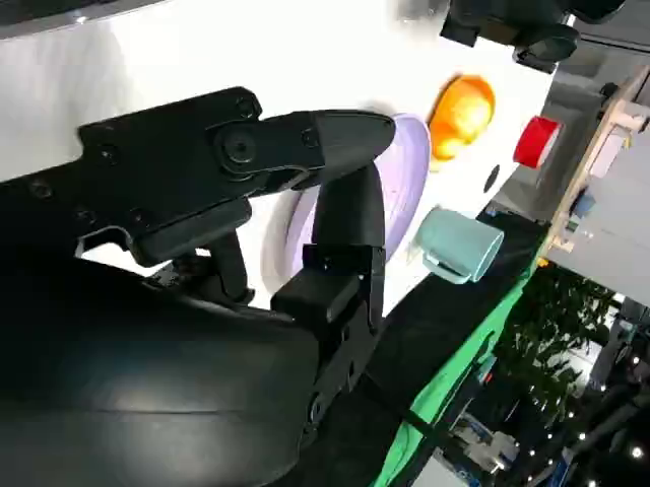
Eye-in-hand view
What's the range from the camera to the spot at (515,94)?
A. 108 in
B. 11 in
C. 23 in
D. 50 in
C
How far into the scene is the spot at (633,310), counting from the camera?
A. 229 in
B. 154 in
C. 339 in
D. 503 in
B
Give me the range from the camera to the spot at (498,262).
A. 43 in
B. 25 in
A
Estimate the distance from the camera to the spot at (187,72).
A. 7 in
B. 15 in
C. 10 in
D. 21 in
A
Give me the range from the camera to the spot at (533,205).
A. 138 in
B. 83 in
B
